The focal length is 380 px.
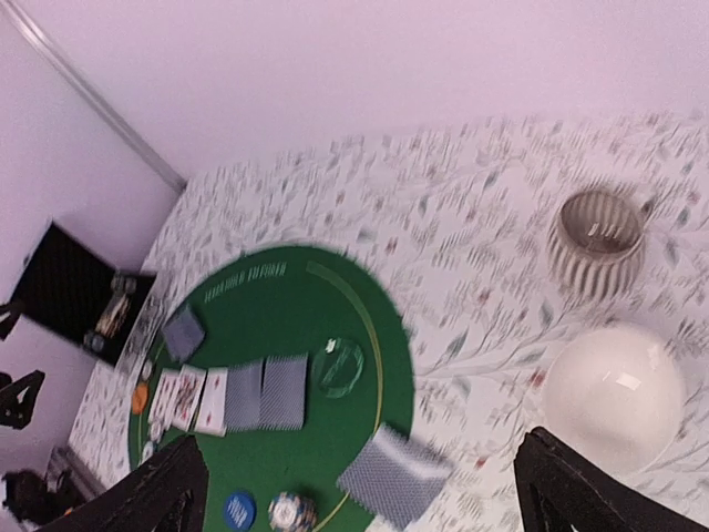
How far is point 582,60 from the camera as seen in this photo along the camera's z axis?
1.273 feet

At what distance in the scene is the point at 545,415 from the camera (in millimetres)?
240

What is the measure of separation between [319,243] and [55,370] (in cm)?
67.0

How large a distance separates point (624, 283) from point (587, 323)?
0.053m

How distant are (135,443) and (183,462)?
0.548 metres

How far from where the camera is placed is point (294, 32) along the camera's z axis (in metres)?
0.491

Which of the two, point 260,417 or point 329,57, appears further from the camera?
point 329,57

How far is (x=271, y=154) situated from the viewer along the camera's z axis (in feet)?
2.361

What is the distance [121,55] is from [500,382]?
0.852 metres

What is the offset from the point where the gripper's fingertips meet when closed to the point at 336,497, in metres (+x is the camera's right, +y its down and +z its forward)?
(-0.022, 0.178, 0.233)

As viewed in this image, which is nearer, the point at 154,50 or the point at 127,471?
the point at 127,471

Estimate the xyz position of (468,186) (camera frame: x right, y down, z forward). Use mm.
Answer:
(141, -98, 459)

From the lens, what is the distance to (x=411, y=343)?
38.5 cm

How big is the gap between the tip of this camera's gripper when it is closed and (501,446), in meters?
0.258

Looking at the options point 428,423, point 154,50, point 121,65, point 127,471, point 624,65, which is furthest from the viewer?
point 121,65

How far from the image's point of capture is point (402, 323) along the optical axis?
40.0 centimetres

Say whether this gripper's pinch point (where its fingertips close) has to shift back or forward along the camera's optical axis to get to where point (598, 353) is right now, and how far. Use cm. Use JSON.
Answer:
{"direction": "forward", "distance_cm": 15.3}

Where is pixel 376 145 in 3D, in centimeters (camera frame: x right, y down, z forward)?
(3.1, -19.0, 58.4)

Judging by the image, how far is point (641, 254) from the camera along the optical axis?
25.8cm

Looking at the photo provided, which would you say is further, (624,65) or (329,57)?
(329,57)

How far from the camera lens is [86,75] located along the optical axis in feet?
2.085

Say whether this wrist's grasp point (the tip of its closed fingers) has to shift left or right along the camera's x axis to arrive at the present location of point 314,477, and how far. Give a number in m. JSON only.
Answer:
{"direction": "left", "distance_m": 0.045}

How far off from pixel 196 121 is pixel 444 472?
77.1 cm

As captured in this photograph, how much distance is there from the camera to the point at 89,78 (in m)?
0.642

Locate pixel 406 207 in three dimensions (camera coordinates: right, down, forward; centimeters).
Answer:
(6.4, -7.4, 48.5)

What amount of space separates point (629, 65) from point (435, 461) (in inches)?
20.90

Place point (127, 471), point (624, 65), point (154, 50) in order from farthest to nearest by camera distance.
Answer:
point (154, 50) > point (127, 471) > point (624, 65)
